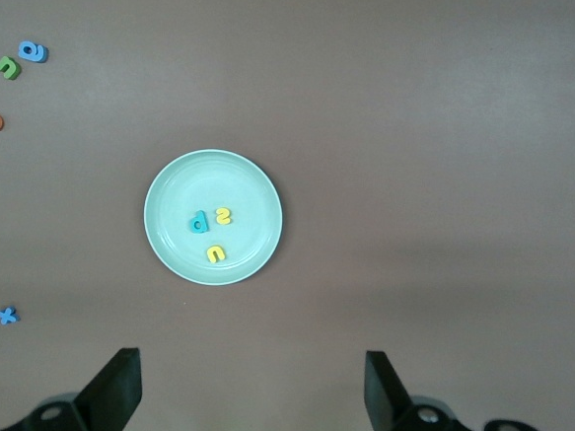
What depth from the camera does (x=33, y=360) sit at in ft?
1.992

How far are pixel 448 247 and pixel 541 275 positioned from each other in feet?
0.521

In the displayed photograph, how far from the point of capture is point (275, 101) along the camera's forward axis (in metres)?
0.545

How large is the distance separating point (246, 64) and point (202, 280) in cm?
31.9

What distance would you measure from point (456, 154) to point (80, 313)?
24.69 inches

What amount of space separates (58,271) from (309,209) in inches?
15.75

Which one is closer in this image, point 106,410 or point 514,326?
point 106,410

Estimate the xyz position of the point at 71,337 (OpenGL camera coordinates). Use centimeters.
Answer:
(-34.8, -19.7, -60.2)

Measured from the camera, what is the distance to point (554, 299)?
603 mm

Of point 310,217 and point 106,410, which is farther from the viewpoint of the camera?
point 310,217

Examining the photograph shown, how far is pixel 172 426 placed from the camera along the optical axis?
0.632 meters

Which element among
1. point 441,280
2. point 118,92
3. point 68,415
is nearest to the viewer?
point 68,415

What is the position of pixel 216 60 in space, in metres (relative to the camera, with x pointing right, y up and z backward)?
(-0.100, 0.217, -0.535)

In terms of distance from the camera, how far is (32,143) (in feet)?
1.801

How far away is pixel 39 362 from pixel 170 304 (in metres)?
0.242

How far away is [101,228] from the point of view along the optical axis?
1.877ft

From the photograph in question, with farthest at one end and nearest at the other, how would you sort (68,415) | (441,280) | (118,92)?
(441,280) → (118,92) → (68,415)

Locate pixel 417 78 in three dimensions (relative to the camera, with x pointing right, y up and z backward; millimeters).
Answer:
(185, 195, -544)

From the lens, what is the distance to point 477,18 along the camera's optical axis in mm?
533

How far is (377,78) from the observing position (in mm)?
543

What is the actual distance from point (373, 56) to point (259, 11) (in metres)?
0.169

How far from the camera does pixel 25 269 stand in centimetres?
58.1

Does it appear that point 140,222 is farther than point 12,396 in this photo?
No
